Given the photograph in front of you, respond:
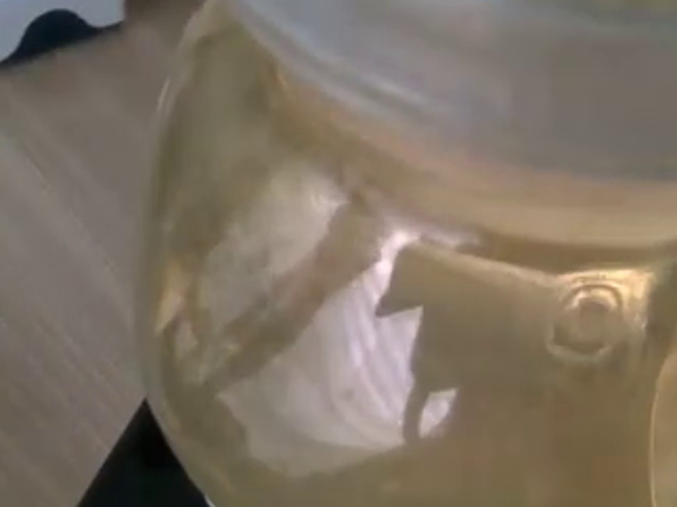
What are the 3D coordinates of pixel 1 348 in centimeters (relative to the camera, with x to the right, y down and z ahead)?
(-18.4, 5.3, 38.5)

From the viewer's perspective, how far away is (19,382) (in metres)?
0.380

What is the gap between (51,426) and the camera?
374 millimetres

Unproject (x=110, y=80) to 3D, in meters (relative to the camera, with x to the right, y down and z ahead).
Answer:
(-0.156, -0.118, 0.491)

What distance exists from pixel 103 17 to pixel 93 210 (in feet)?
0.484

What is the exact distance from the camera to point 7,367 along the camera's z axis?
0.382 m

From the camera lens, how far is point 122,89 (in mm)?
491

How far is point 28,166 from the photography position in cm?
44.2

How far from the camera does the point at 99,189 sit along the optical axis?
1.470 feet

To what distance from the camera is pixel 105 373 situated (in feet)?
1.293

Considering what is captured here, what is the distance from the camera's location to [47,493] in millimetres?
357

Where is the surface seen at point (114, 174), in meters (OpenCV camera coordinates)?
(-0.143, -0.050, 0.456)

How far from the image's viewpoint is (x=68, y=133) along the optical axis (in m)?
0.461

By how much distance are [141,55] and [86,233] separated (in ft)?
0.495
